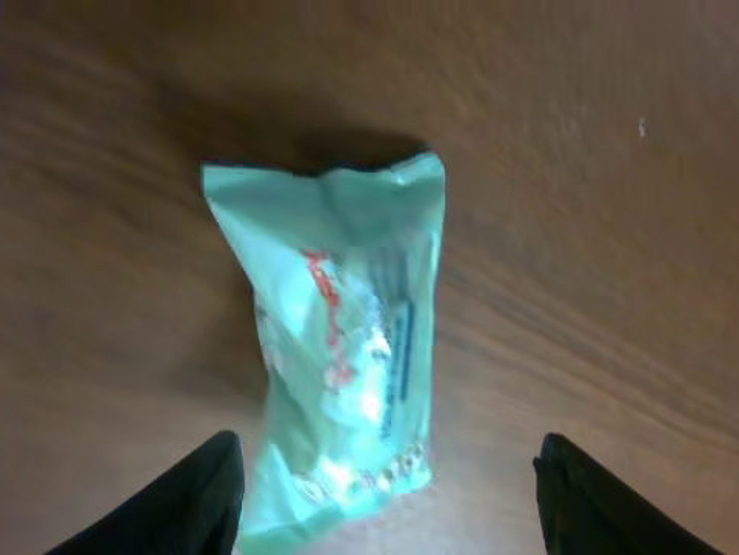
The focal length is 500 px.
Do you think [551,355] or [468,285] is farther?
[551,355]

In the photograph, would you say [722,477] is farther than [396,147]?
Yes

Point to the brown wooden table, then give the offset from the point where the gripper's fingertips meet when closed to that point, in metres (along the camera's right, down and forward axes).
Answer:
[699,232], offset (0.164, -0.057, 0.150)

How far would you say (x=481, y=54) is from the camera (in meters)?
0.18

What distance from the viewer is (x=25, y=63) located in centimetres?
13.5

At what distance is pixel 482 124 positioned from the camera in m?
0.19

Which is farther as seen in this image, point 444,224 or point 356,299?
point 444,224

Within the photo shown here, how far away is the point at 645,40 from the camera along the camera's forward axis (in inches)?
8.10

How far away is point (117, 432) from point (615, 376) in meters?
0.22

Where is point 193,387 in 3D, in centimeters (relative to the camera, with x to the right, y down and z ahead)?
(-6.0, 3.7, 17.1)

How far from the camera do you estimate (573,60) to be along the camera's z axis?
19.5cm

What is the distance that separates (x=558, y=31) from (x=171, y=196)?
155 mm

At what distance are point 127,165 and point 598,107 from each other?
7.10 inches

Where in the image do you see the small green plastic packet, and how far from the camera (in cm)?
(337, 333), 13.7 cm

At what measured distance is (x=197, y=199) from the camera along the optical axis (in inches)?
6.22

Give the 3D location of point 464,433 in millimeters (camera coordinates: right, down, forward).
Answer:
(42, 69, 220)

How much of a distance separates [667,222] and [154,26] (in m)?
0.23

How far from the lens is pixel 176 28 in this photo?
145 mm

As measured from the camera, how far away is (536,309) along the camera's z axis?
0.715 ft
